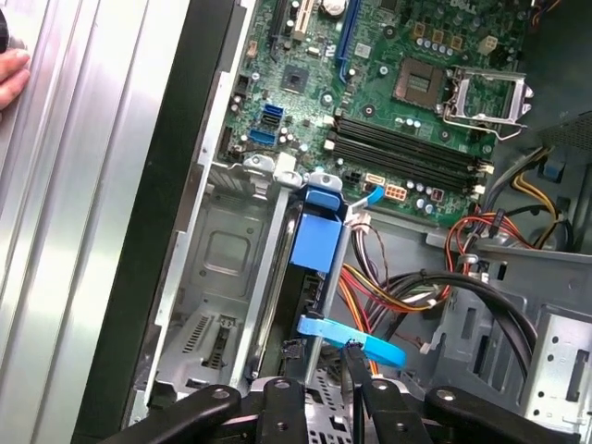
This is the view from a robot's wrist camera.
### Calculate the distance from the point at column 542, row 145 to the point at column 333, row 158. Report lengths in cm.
19.4 cm.

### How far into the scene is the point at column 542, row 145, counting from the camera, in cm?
33.3 cm.

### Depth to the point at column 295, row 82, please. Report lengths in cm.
32.2 cm.

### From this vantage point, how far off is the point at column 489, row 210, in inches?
13.1 in.

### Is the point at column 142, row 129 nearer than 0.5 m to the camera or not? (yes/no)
Yes.

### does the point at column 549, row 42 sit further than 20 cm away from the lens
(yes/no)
Yes.

